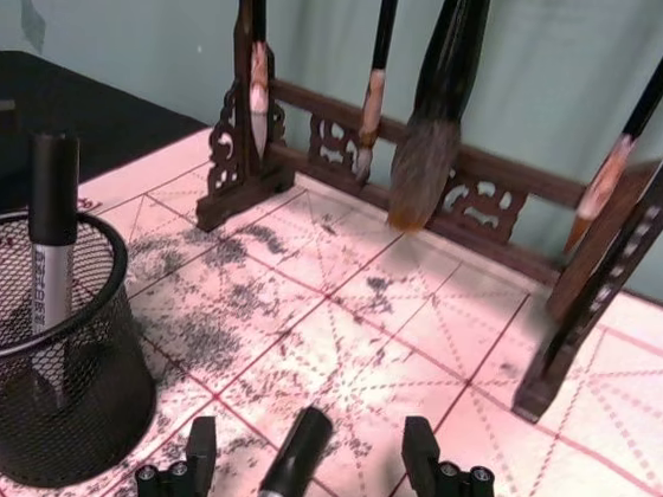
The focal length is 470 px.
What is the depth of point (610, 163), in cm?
19.8
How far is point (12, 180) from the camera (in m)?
0.414
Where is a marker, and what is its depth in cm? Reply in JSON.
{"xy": [288, 465], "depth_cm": 20.8}
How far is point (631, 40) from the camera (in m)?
0.266
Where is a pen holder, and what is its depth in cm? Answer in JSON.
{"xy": [32, 356], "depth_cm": 16.3}
